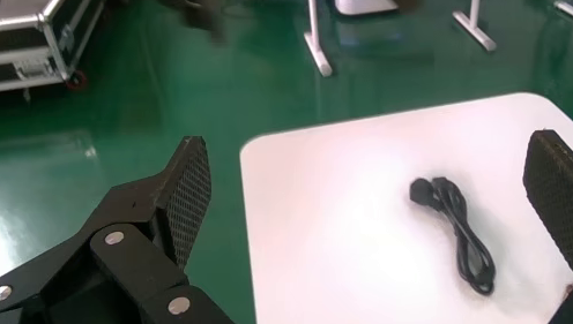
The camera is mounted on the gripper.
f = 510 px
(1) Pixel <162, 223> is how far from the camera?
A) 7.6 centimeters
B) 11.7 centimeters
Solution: B)
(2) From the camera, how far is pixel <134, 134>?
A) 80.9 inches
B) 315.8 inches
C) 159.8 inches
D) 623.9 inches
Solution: A)
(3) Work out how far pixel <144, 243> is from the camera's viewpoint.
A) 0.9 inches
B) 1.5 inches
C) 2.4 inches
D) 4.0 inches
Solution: D)
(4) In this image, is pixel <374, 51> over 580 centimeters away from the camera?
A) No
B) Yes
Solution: A)
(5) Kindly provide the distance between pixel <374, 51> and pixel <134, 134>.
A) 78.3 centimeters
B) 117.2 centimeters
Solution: B)
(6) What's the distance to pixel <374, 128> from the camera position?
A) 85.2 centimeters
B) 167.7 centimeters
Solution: A)
